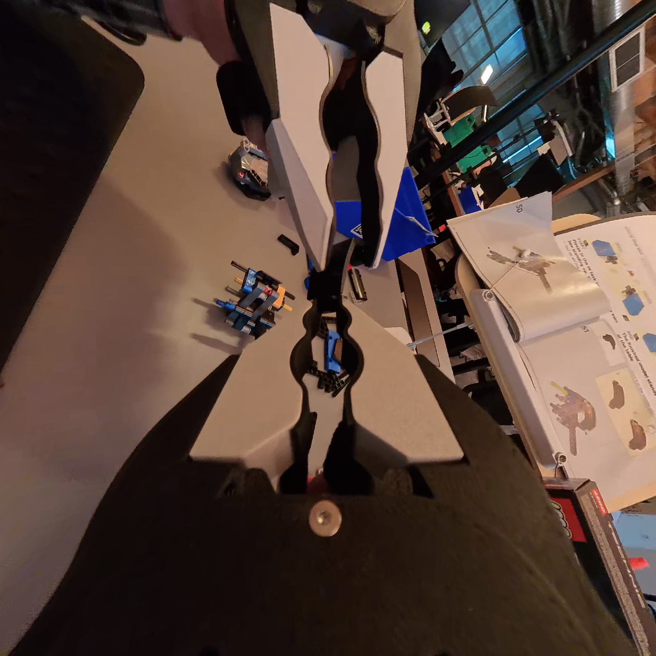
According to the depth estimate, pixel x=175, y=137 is 307 millimeters from the camera.
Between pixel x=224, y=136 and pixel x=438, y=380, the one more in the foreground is pixel x=438, y=380.
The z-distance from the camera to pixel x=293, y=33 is 112 millimeters.
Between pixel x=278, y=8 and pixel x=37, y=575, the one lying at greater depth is pixel x=37, y=575.
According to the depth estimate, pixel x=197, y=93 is 359 millimeters from the camera.
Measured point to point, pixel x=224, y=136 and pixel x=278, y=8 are 314 millimeters apart.
